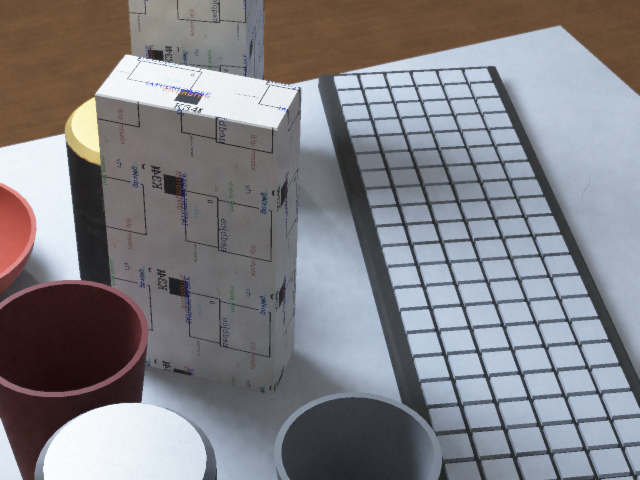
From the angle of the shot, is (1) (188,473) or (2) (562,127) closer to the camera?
(1) (188,473)

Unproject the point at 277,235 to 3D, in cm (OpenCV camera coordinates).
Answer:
(-2.1, -0.2, 66.4)

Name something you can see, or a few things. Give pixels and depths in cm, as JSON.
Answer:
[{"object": "keyboard", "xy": [481, 280], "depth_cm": 78.8}]

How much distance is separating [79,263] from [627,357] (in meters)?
0.32

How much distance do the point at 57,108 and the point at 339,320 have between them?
4.699 ft

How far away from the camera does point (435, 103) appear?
92.9 cm

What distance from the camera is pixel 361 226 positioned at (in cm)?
82.8

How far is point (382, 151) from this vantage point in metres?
0.89

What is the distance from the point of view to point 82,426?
564mm

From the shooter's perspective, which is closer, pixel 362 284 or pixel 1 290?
pixel 1 290

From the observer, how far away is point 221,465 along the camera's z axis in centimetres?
69.3

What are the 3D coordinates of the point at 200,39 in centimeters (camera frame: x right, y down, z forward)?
(-7.0, -11.7, 78.5)

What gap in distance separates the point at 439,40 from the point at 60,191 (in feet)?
5.04

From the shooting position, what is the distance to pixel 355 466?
24.25 inches

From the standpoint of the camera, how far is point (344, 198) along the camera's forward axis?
34.28 inches

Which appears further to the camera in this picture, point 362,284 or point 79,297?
point 362,284

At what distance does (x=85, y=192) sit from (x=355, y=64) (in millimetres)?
1556

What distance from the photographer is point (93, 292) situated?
652 millimetres
